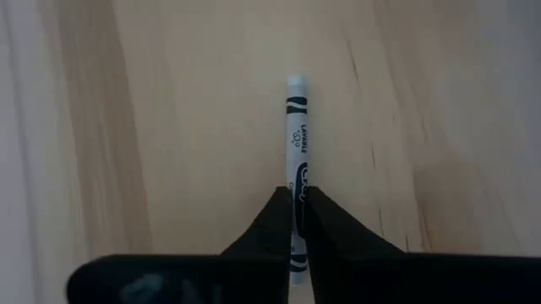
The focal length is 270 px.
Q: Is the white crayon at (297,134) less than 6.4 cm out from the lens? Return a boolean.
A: False
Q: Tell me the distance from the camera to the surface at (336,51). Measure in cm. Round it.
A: Looking through the camera, the surface at (336,51) is about 11 cm away.
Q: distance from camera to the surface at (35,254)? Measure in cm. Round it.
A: The camera sees the surface at (35,254) at a depth of 11 cm.
